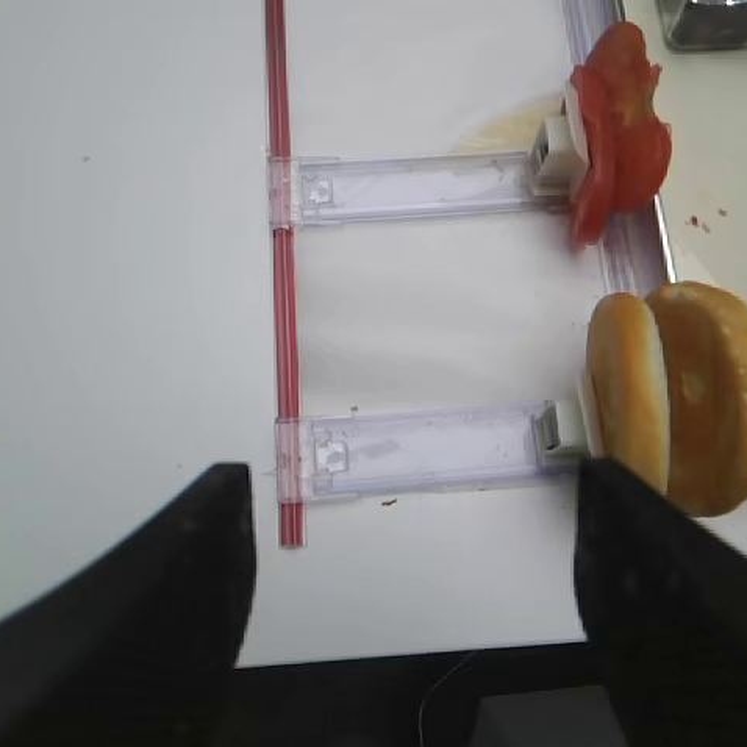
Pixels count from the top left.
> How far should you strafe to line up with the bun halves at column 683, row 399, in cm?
right 10.9
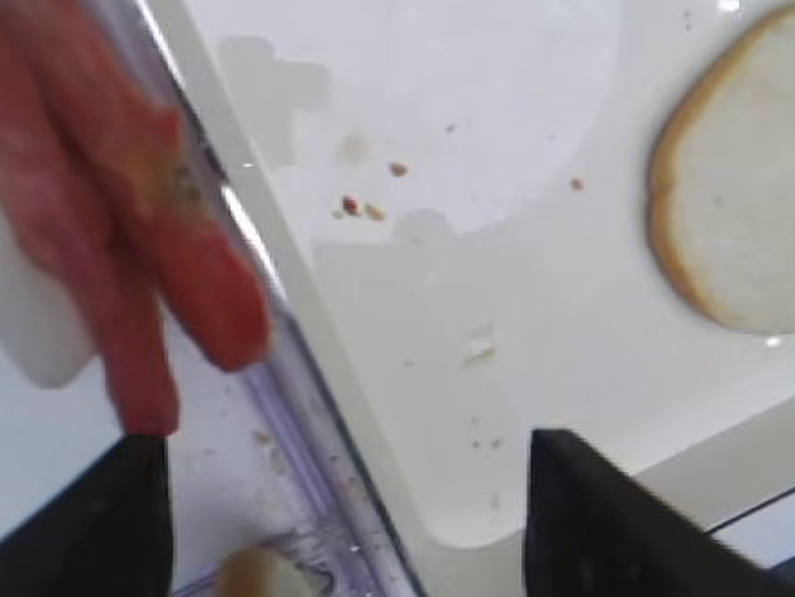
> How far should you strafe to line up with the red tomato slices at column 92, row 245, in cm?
left 4.8
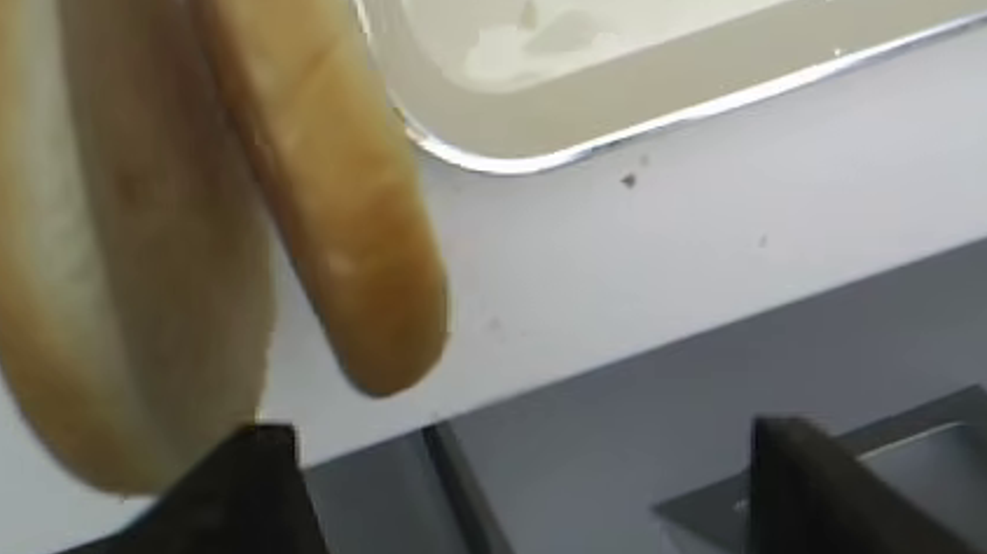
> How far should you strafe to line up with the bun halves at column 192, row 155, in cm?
left 5.3
